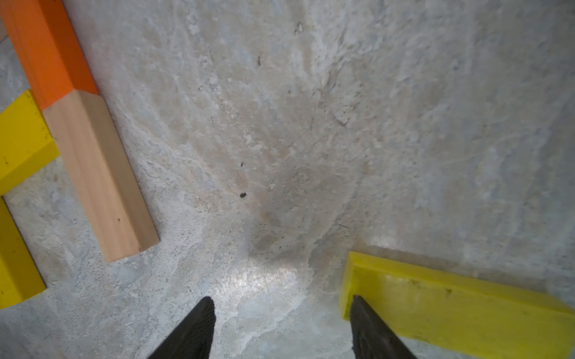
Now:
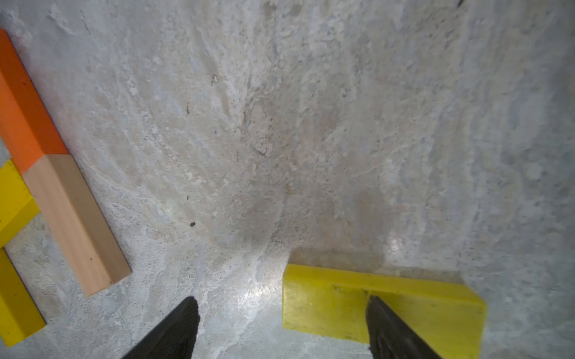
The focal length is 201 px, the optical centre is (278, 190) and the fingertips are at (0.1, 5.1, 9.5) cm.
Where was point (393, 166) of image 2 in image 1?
[496, 157]
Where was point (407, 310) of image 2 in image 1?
[493, 315]
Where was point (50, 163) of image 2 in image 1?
[81, 100]
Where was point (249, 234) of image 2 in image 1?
[309, 214]
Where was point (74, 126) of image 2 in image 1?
[111, 63]
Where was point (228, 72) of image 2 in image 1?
[317, 21]
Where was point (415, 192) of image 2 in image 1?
[514, 189]
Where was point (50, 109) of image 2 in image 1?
[82, 38]
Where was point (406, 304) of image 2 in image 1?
[494, 308]
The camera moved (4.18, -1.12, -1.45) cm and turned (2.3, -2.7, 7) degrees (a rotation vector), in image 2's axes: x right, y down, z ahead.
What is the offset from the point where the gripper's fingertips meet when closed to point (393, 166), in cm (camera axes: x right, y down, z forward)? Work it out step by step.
Match in image 1: (496, 157)
Lens distortion: small
With the camera's turn undone = (496, 157) rotated by (-2.3, 2.7, -7) degrees = (510, 136)
Parallax in x = 510 − 393 = 117 px
Pixels from centre = 510 − 278 = 232 px
Depth = (focal length × move right − pixels from centre × move ahead) ÷ parallax = (201 × 4.18 − 232 × (-1.45)) ÷ 117 = (840.18 − (-336.4)) ÷ 117 = 1176.58 ÷ 117 = 10.1 cm
Right of the camera = (x − centre x) × depth ÷ focal length = (393 − 278) × 10.1 ÷ 201 = 5.8 cm
Down from the camera = (y − centre y) × depth ÷ focal length = (166 − 190) × 10.1 ÷ 201 = -1.2 cm
From the fingertips = (right, down, depth) − fingertips = (5.8, -1.2, 10.1) − (0.1, 5.1, 9.5) = (5.7, -6.3, 0.6) cm
If I closed now, would that point be between the fingertips? no
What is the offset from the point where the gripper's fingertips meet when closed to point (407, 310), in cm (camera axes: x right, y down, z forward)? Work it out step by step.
Match in image 1: (493, 315)
Lens distortion: small
With the camera's turn undone = (493, 315) rotated by (-2.3, 2.7, -7) degrees = (536, 304)
Parallax in x = 536 − 407 = 129 px
Pixels from centre = 536 − 278 = 258 px
Depth = (focal length × move right − pixels from centre × move ahead) ÷ parallax = (201 × 4.18 − 258 × (-1.45)) ÷ 129 = (840.18 − (-374.1)) ÷ 129 = 1214.28 ÷ 129 = 9.4 cm
Right of the camera ≈ 6.0 cm
Down from the camera ≈ 5.2 cm
From the fingertips = (right, down, depth) − fingertips = (6.0, 5.2, 9.4) − (0.1, 5.1, 9.5) = (5.9, 0.1, -0.1) cm
If I closed now, would that point be between the fingertips? no
